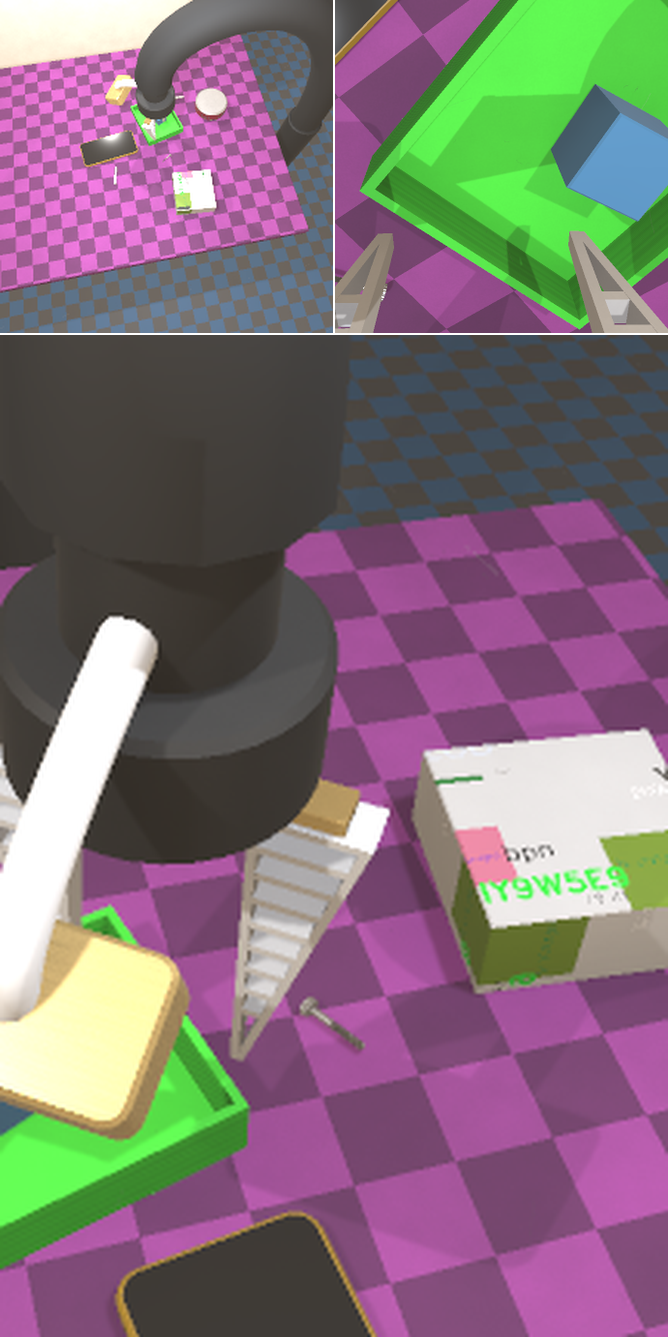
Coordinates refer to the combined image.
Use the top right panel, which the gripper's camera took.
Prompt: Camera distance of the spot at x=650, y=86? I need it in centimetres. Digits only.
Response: 15.7

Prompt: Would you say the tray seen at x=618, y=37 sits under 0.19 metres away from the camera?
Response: Yes

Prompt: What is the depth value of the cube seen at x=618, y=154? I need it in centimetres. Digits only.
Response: 13.7

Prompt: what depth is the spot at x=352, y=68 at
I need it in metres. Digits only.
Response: 0.148

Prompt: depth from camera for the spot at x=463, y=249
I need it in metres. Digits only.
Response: 0.157

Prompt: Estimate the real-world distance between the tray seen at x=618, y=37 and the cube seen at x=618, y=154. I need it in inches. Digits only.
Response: 1.6

